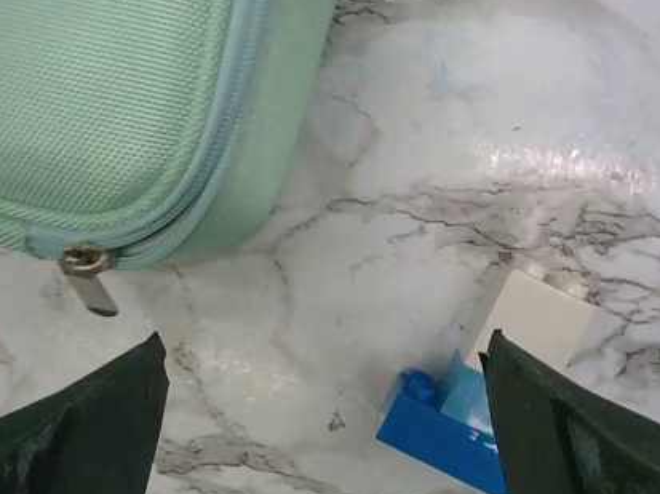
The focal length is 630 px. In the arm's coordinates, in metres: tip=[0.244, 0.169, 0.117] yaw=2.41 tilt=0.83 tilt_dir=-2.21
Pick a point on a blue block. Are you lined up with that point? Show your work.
Blue block: at (417, 430)
Spot straight below the gripper: (360, 310)
Offset right in the picture ≈ 0.023 m
Offset up in the picture ≈ -0.039 m
Picture right, in the arm's axes = (cos(yaw), sin(yaw)) = (cos(2.41), sin(2.41)) = (-0.744, 0.668)
Picture up, in the arm's axes = (-sin(yaw), cos(yaw)) = (-0.668, -0.744)
Move = offset right × picture right + offset up × picture up = 0.023 × (-0.744, 0.668) + (-0.039) × (-0.668, -0.744) = (0.009, 0.044) m
New position = tip + move = (0.244, 0.169) + (0.009, 0.044) = (0.253, 0.213) m
Length of the move = √(0.009² + 0.044²) = 0.045 m
Lined up (within 0.02 m)? 0.045 ≥ 0.02, so no
